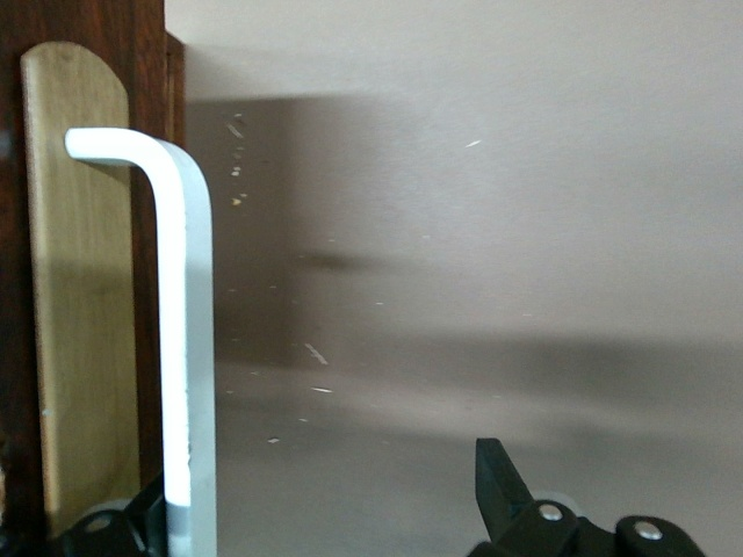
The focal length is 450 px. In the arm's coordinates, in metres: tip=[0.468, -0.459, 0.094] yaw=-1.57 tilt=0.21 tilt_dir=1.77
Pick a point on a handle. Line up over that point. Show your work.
Handle: pixel (185, 348)
Going straight down, the gripper lands at: (393, 366)
Offset right in the picture ≈ -0.022 m
Offset up in the picture ≈ 0.054 m
Picture right, in the arm's axes = (cos(yaw), sin(yaw)) = (cos(-1.57), sin(-1.57)) = (0.001, -1.000)
Picture up, in the arm's axes = (-sin(yaw), cos(yaw)) = (1.000, 0.001)
Move = offset right · picture right + offset up · picture up = -0.022 · (0.001, -1.000) + 0.054 · (1.000, 0.001) = (0.054, 0.022) m
New position = tip + move = (0.468, -0.459) + (0.054, 0.022) = (0.522, -0.437) m
Length of the move = √(0.054² + 0.022²) = 0.058 m
Lined up before moving (within 0.02 m)? 0.058 ≥ 0.02, so no
